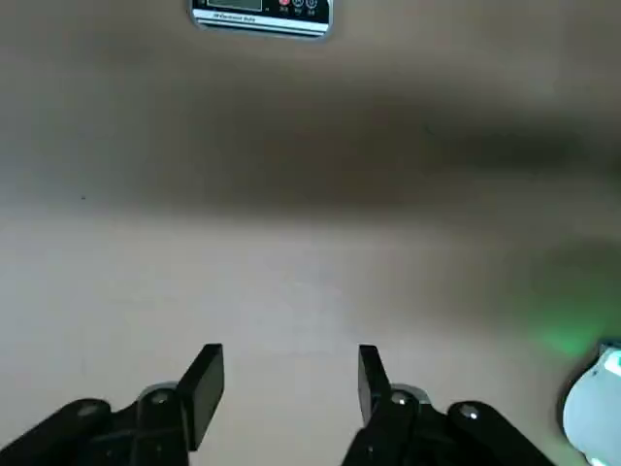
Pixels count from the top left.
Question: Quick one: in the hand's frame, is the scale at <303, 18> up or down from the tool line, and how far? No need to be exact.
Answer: up: 10 inches

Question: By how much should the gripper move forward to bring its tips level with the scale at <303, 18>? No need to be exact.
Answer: 11 inches

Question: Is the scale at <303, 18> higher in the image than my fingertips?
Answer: yes

